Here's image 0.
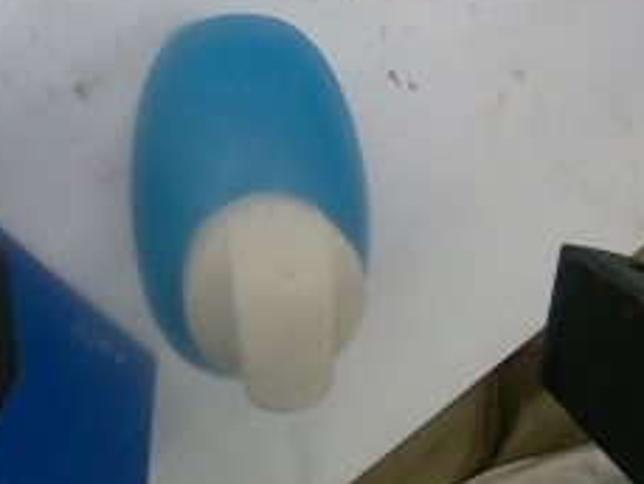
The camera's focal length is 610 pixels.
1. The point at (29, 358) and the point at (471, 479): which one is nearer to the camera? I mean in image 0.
The point at (29, 358)
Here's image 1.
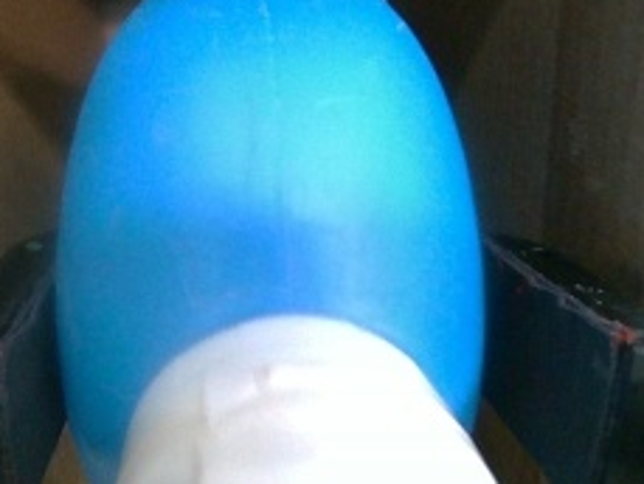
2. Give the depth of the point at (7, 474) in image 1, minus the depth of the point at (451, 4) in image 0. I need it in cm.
-22.8 cm
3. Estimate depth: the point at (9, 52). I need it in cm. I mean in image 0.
24.8 cm
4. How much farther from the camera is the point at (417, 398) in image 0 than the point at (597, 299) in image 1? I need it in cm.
28.0 cm
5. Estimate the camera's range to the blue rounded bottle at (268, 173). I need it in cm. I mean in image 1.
6.8 cm
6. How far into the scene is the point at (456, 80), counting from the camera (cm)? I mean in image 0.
30.4 cm
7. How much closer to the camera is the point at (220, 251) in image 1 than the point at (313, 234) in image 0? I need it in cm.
3.8 cm
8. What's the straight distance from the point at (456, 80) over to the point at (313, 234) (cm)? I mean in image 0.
22.3 cm
